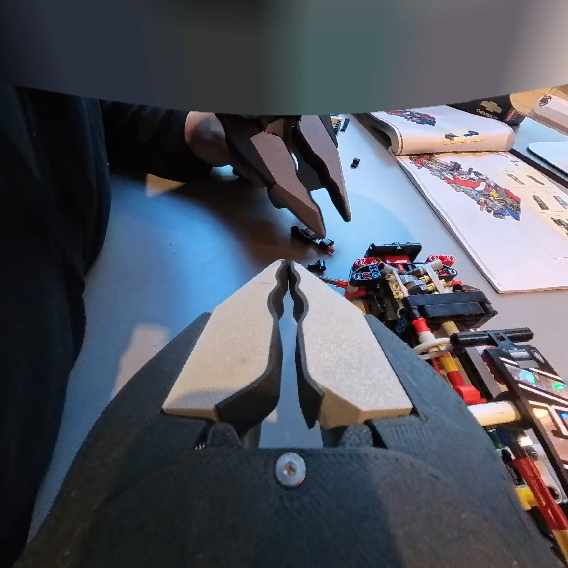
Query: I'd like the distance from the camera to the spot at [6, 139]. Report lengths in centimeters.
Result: 12.6
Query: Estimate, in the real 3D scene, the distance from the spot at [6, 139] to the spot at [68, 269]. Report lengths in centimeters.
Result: 8.0
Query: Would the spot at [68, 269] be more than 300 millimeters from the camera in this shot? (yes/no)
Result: no
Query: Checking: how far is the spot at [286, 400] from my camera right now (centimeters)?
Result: 16.6
